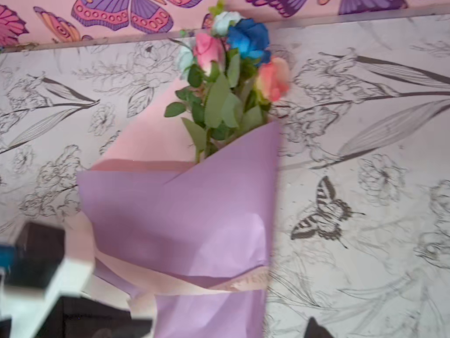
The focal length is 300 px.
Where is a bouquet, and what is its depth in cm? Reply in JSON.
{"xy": [238, 79], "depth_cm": 39.8}
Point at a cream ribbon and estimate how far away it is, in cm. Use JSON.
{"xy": [154, 283], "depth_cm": 36.4}
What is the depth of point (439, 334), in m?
0.31
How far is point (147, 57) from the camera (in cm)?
56.6
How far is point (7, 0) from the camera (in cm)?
60.8
